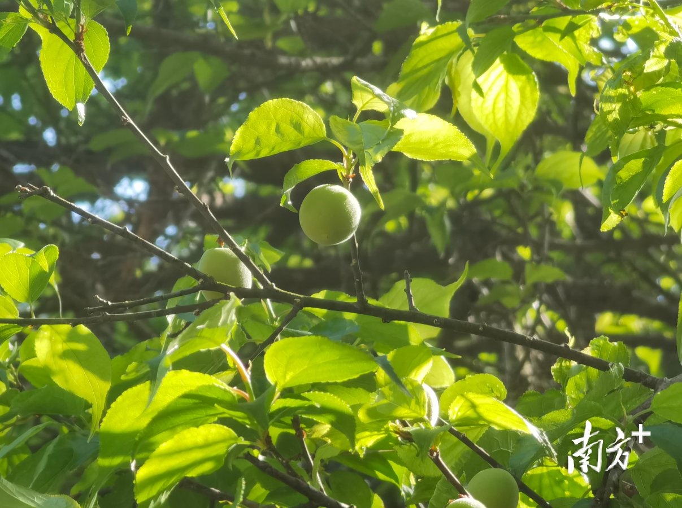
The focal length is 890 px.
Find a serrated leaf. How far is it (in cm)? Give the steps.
Position in the image: (313, 362)
Endpoints: (264, 362), (374, 362)
Span in pixels = 374 - 264 = 110 px
Physical span ≈ 5.1 cm
Depth = focal length · physical span / span in pixels = 890 · 5.1 / 110 = 41.3 cm
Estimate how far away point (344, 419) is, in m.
0.43
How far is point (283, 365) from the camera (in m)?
0.41
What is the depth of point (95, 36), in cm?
50.4
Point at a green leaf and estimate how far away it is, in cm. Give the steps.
Position in the image: (142, 414)
Endpoints: (98, 459), (200, 373)
Span in pixels = √((200 - 98)² + (459 - 373)²) = 133 px
Physical span ≈ 6.4 cm
Depth = focal length · physical span / span in pixels = 890 · 6.4 / 133 = 42.8 cm
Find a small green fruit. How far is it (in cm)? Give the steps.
Position in the image: (329, 214)
Endpoints: (302, 228), (356, 201)
Span in pixels = √((356 - 302)² + (228 - 201)²) = 60 px
Physical span ≈ 3.4 cm
Depth = focal length · physical span / span in pixels = 890 · 3.4 / 60 = 50.4 cm
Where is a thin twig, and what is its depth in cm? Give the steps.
Position in the image: (160, 157)
Endpoints: (29, 5), (266, 285)
Span in pixels = √((266 - 29)² + (285 - 5)²) = 367 px
Physical span ≈ 19.1 cm
Depth = focal length · physical span / span in pixels = 890 · 19.1 / 367 = 46.3 cm
